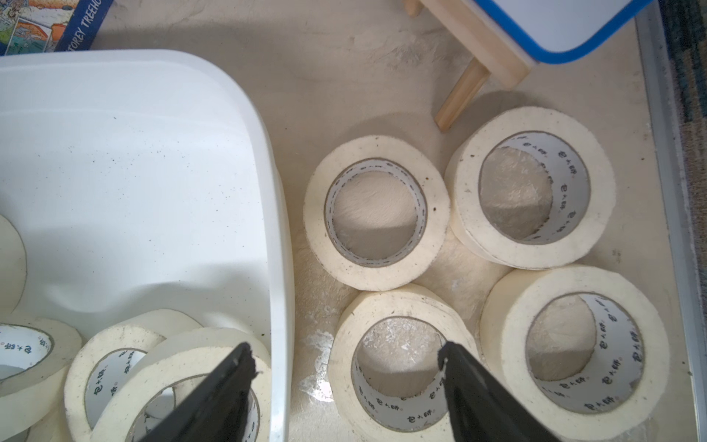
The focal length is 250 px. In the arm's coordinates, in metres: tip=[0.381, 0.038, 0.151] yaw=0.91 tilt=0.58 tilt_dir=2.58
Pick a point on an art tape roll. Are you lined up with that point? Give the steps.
Art tape roll: pixel (376, 152)
Where the gripper would land: (359, 304)
Offset right in the picture ≈ 0.014 m
Offset up in the picture ≈ 0.111 m
Picture right, in the arm's axes = (cos(yaw), sin(yaw)) = (cos(0.91), sin(0.91)) = (0.614, 0.790)
Picture up, in the arm's axes = (-sin(yaw), cos(yaw)) = (-0.790, 0.614)
Move = offset right · picture right + offset up · picture up = 0.014 · (0.614, 0.790) + 0.111 · (-0.790, 0.614) = (-0.079, 0.079) m
New position = tip + move = (0.381, 0.038) + (-0.079, 0.079) = (0.302, 0.117) m
Distance to move = √((-0.079)² + 0.079²) = 0.112 m
Lined up (within 0.02 m)? 0.112 ≥ 0.02, so no
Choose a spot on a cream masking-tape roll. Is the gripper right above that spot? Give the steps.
Cream masking-tape roll: pixel (99, 372)
Where the gripper would land: (359, 304)
Offset right in the picture ≈ -0.224 m
Offset up in the picture ≈ -0.061 m
Picture right, in the arm's axes = (cos(yaw), sin(yaw)) = (cos(0.91), sin(0.91)) = (0.614, 0.790)
Picture up, in the arm's axes = (-sin(yaw), cos(yaw)) = (-0.790, 0.614)
Move = offset right · picture right + offset up · picture up = -0.224 · (0.614, 0.790) + (-0.061) · (-0.790, 0.614) = (-0.089, -0.214) m
New position = tip + move = (0.381, 0.038) + (-0.089, -0.214) = (0.292, -0.176) m
Distance to move = √((-0.089)² + (-0.214)²) = 0.232 m
Lined up (within 0.02 m)? 0.232 ≥ 0.02, so no
